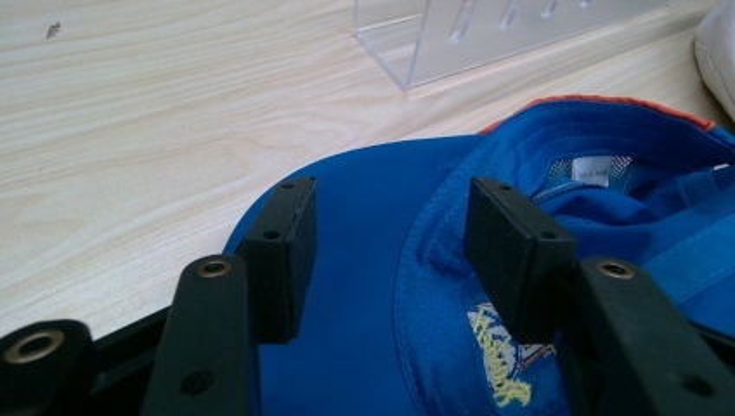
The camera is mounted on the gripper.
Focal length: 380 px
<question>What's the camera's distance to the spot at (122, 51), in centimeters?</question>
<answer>The spot at (122, 51) sits about 22.0 centimeters away.</answer>
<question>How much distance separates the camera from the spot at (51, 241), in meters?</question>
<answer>It's about 0.153 meters away.</answer>
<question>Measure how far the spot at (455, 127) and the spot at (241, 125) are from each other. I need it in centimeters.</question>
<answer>I'd say 11.9 centimeters.</answer>
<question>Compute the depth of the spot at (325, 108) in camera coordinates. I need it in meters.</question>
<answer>Depth: 0.214 meters.</answer>
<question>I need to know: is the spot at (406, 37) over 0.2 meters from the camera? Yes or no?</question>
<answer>Yes</answer>
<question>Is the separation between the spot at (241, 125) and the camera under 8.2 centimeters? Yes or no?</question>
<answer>No</answer>
